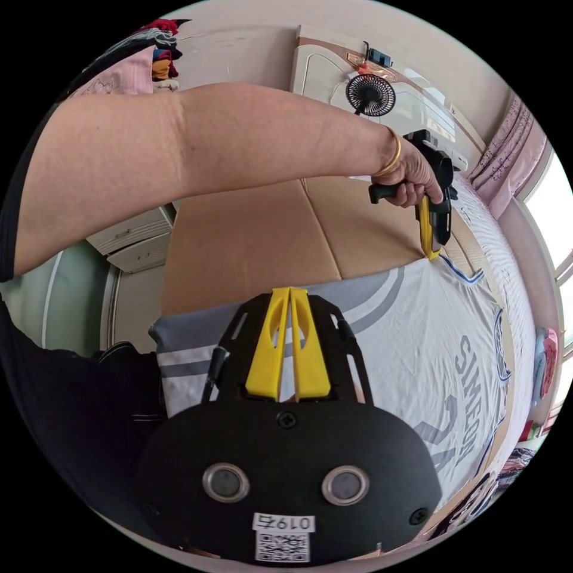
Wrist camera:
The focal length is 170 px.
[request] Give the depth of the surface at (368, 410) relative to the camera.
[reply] 4.5 cm
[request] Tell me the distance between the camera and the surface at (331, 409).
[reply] 4.7 cm
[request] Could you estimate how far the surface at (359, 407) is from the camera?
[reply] 4.6 cm
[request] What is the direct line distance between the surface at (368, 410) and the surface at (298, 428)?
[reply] 2.5 cm
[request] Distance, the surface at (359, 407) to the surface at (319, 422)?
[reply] 1.5 cm
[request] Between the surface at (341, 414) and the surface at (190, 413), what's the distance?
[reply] 5.1 cm
